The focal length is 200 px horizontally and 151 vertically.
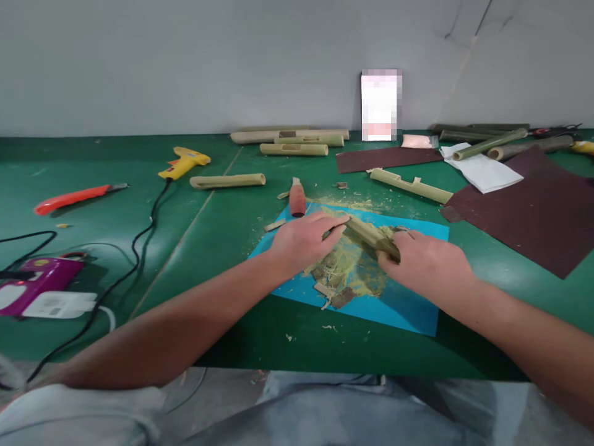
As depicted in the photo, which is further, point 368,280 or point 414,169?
point 414,169

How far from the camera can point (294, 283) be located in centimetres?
30.3

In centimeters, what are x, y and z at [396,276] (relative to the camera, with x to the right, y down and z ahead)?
(11.7, 8.7, 21.5)

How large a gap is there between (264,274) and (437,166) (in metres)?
0.419

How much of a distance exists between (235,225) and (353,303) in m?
0.271

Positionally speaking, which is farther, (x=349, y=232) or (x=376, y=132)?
(x=376, y=132)

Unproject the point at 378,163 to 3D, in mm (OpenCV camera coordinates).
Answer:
(172, -174, 400)

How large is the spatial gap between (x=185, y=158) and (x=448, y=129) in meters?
0.614

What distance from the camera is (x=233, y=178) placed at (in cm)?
44.7

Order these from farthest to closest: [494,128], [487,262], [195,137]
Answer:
1. [195,137]
2. [494,128]
3. [487,262]

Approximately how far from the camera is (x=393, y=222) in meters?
0.306

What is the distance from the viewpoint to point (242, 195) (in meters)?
0.454

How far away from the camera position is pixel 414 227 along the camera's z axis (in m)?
0.290

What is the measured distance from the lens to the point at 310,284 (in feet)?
0.970

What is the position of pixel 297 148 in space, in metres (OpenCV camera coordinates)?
(0.002, -0.223, 0.466)

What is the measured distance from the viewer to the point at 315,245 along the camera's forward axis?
0.858 ft

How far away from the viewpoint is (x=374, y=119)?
1.311 feet

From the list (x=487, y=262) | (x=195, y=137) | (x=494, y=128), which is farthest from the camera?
(x=195, y=137)

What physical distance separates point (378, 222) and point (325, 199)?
12.0 cm

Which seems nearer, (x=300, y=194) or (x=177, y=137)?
(x=300, y=194)

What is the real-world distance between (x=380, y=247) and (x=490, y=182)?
28.0 centimetres

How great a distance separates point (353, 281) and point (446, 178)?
318mm

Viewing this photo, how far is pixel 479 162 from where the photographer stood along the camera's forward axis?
0.315 metres
